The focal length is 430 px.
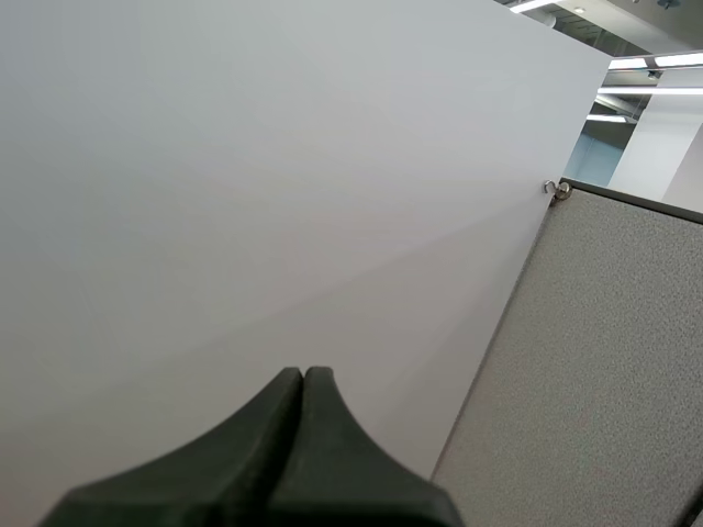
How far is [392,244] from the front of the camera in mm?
494

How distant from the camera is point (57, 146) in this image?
373 mm

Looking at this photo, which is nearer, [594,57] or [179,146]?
[179,146]

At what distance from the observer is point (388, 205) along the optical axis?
0.473 meters

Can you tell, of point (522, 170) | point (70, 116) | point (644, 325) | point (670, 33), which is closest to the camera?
point (70, 116)

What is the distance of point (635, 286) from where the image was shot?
41.7cm

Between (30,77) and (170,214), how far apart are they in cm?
15.3

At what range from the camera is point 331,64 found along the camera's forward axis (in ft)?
1.307

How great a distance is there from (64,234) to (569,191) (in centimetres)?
54.9

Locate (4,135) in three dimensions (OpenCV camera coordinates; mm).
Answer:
(-299, -113, 361)

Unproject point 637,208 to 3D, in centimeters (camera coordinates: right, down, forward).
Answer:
(28.7, -6.1, 42.7)

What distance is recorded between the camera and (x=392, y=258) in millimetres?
502

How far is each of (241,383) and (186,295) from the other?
134 mm

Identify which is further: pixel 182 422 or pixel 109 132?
pixel 182 422

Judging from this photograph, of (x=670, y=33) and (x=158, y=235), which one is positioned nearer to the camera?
(x=158, y=235)

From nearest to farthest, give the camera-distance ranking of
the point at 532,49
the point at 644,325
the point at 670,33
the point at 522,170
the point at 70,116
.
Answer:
the point at 70,116
the point at 644,325
the point at 532,49
the point at 522,170
the point at 670,33

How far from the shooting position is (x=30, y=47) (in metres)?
0.341

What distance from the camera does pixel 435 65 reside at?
422 millimetres

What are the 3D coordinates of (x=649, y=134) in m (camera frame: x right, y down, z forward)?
(2.389, -1.080, 3.405)

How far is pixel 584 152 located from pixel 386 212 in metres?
4.234

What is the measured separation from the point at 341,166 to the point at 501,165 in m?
0.188

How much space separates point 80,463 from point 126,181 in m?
0.355

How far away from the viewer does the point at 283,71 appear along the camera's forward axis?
39.1 centimetres
